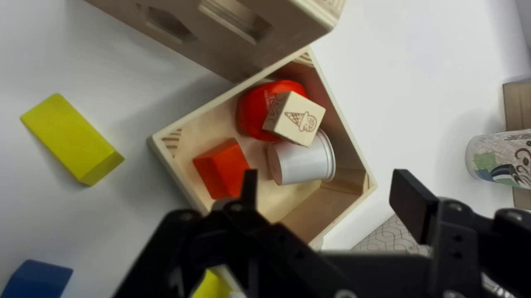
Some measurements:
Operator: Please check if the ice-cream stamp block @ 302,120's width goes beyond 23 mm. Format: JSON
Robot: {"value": true}
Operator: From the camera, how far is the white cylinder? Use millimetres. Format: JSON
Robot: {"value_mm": 250}
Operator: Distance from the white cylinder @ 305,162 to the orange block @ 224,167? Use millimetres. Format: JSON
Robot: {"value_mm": 67}
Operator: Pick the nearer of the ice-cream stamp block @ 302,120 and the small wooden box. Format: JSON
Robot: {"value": "ice-cream stamp block"}
